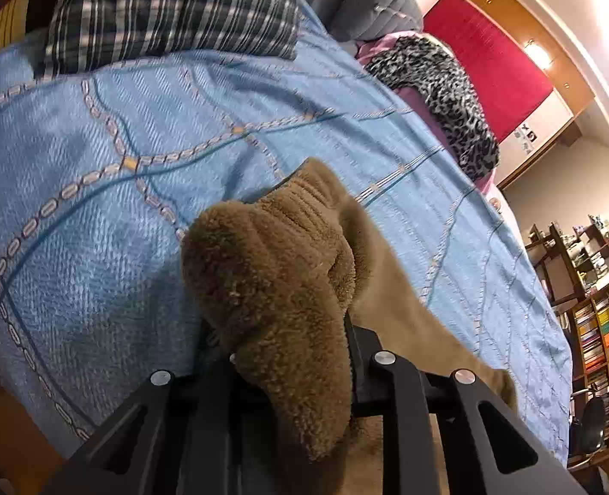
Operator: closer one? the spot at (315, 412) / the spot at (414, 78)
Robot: the spot at (315, 412)
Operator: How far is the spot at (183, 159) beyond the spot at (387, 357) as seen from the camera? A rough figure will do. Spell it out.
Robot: ten centimetres
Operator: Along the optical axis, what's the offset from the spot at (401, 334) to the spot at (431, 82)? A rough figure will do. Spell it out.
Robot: sixty-three centimetres
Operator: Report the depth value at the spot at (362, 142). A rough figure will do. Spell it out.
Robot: thirty-six centimetres
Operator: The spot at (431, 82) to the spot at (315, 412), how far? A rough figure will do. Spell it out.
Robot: one hundred fourteen centimetres
